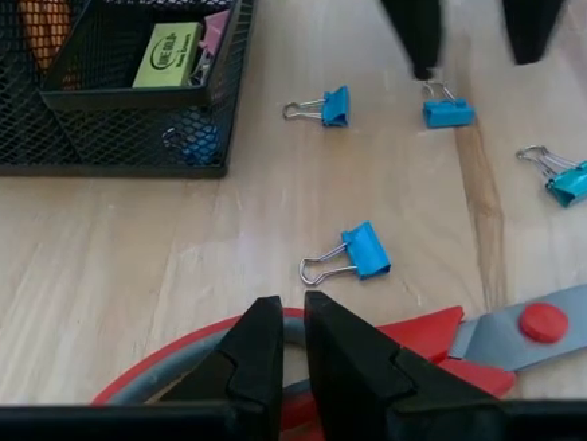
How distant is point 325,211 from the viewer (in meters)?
0.145

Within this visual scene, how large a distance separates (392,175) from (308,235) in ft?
0.126

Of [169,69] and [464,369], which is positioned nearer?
[464,369]

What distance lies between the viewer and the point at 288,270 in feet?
0.437

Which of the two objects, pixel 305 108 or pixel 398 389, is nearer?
pixel 398 389

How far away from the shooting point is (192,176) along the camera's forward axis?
154 mm

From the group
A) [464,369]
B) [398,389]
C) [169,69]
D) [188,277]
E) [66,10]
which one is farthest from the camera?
[169,69]

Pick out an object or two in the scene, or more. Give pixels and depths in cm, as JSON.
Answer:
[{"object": "scissors", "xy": [515, 328], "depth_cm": 12.0}]

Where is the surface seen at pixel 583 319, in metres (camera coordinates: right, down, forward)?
(0.075, 0.026, 0.120)

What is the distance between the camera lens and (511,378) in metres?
0.104

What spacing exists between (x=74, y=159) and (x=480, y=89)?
156 mm

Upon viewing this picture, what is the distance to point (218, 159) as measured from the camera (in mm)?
152

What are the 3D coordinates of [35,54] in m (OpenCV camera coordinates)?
(-0.089, -0.057, 0.142)

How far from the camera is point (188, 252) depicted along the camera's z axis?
0.450 ft

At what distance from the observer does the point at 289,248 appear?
0.137 metres

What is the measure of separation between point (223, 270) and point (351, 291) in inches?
1.53

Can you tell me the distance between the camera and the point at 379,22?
20.1cm

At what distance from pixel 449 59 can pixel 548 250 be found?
0.296 feet
